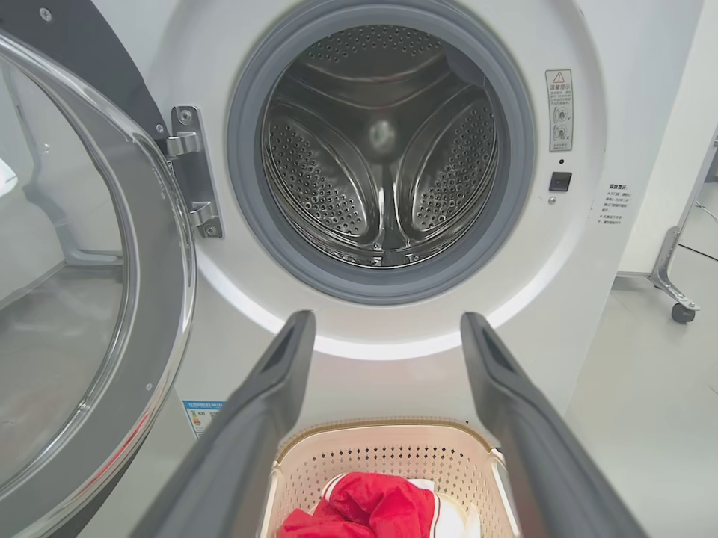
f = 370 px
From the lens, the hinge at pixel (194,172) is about 0.420 meters away.
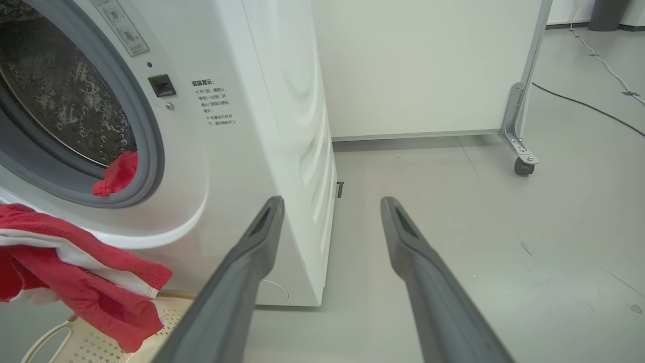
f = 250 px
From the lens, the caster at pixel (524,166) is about 0.719 meters away.
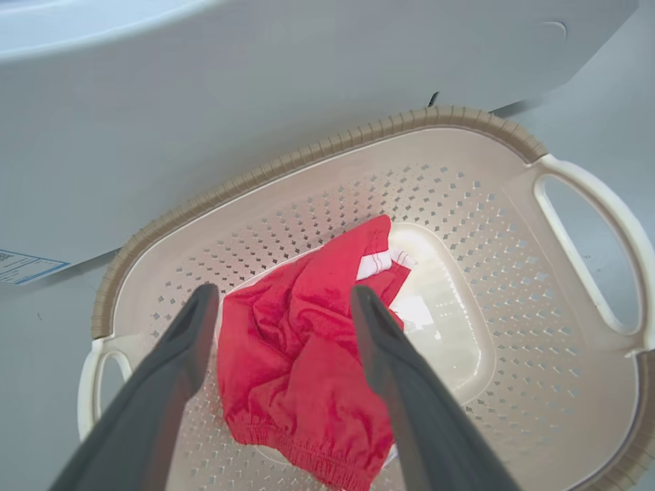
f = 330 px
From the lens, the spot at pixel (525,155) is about 0.188 meters away.
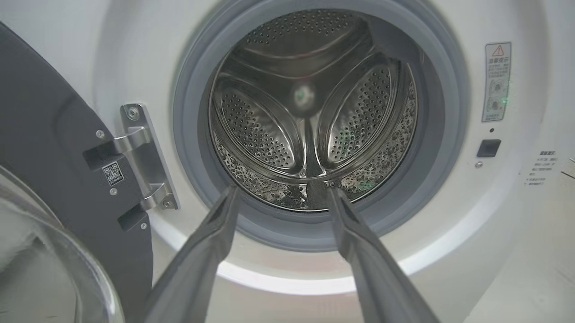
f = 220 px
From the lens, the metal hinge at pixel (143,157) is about 0.266 meters away.
